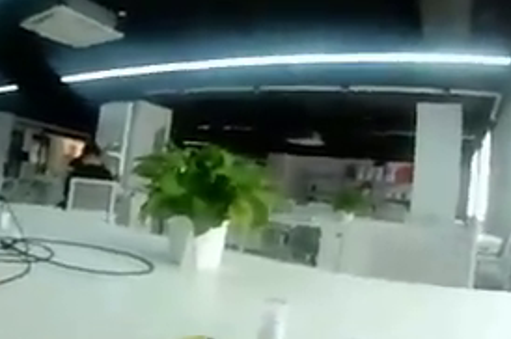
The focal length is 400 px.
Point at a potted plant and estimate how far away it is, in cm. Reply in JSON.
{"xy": [200, 192], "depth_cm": 90.0}
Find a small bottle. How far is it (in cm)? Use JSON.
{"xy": [269, 325], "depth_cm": 30.4}
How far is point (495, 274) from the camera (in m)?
2.09
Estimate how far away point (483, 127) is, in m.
4.72
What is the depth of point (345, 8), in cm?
313.9
